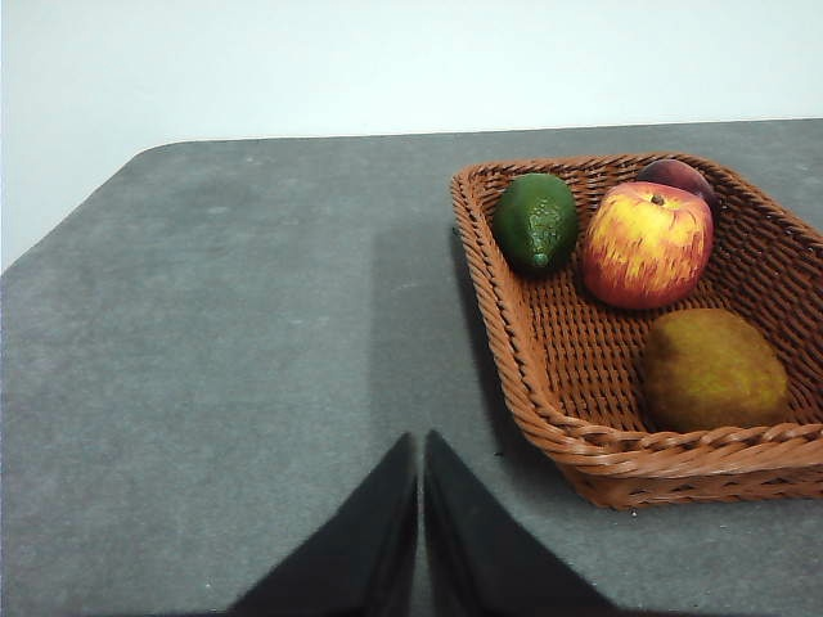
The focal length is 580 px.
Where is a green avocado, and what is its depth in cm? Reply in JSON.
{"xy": [535, 224], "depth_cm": 36.0}
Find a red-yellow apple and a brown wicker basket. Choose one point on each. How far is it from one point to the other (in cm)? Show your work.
Red-yellow apple: at (647, 243), depth ≈ 31.3 cm
Brown wicker basket: at (567, 350), depth ≈ 32.4 cm
Gap in the image plane ≈ 7.0 cm
Depth gap = 32.4 - 31.3 = 1.1 cm
Total distance = √(gap in the image plane² + depth gap²) = √(7.0² + 1.1²) = 7.1 cm
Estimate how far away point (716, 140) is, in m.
0.649
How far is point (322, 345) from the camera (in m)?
0.347
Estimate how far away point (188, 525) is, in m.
0.244
